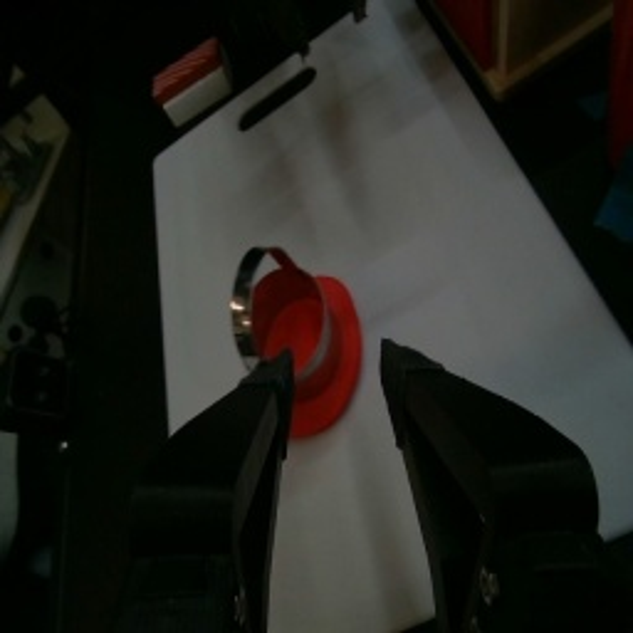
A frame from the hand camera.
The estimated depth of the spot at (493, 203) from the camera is 23.2 centimetres.
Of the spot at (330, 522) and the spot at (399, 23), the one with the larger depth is the spot at (399, 23).
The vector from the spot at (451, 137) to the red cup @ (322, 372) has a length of 15.1 centimetres.
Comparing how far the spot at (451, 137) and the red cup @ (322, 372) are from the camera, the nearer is the red cup @ (322, 372).
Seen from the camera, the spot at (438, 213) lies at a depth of 24.4 centimetres.
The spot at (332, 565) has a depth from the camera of 19.7 centimetres.
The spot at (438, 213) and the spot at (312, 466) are 14.0 centimetres apart.
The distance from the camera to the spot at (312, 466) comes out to 21.8 centimetres.
